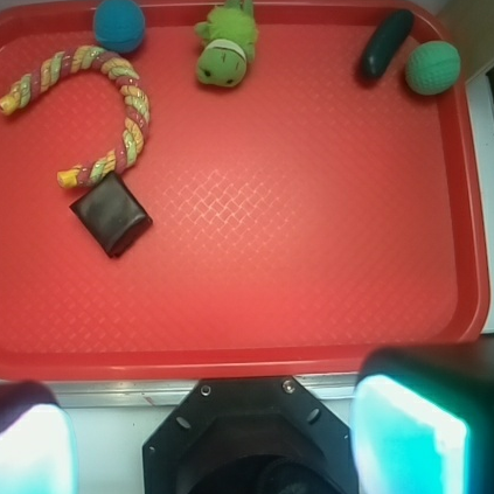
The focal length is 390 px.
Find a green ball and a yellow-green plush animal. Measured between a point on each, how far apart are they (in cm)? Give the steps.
Green ball: at (433, 68), depth ≈ 28.3 cm
Yellow-green plush animal: at (224, 54), depth ≈ 28.4 cm
Offset across the image ≈ 16.1 cm
Depth offset = 28.4 − 28.3 = 0.1 cm
Distance = √(offset across the image² + depth offset²) = √(16.1² + 0.1²) = 16.1 cm
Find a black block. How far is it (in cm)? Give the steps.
Location: (110, 214)
Edge pixels: (92, 189), (134, 241)
Size in pixels = √((134 − 92)² + (241 − 189)²) = 67 px
Real size ≈ 5.0 cm
Depth = focal length × real size ÷ size in pixels = 390 × 5.0 ÷ 67 = 29.1 cm
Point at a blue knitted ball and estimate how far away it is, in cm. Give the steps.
Location: (120, 25)
Edge pixels: (94, 25), (145, 25)
Size in pixels = 145 − 94 = 51 px
Real size ≈ 4.0 cm
Depth = focal length × real size ÷ size in pixels = 390 × 4.0 ÷ 51 = 30.6 cm
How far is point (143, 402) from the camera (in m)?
0.289
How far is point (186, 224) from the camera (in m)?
0.301
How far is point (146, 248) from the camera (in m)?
0.299
